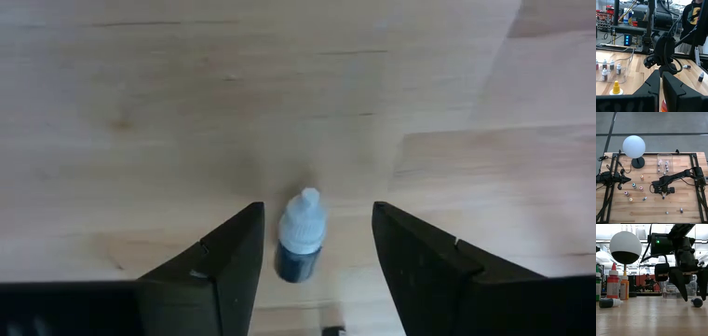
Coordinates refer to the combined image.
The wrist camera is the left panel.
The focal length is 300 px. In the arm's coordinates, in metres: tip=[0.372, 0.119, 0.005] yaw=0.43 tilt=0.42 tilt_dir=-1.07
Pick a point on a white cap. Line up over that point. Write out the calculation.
White cap: at (301, 248)
Going straight down, the gripper lands at: (325, 214)
Gap right in the image ≈ -0.009 m
Gap up in the image ≈ -0.011 m
Image right, in the arm's axes = (cos(yaw), sin(yaw)) = (cos(0.43), sin(0.43)) = (0.909, 0.417)
Image up, in the arm's axes = (-sin(yaw), cos(yaw)) = (-0.417, 0.909)
Move = gap right × image right + gap up × image up = -0.009 × (0.909, 0.417) + (-0.011) × (-0.417, 0.909) = (-0.004, -0.014) m
New position = tip + move = (0.372, 0.119) + (-0.004, -0.014) = (0.368, 0.105) m
Length of the move = √((-0.004)² + (-0.014)²) = 0.015 m
Lined up before the move (within 0.02 m)? 0.015 < 0.02, so yes
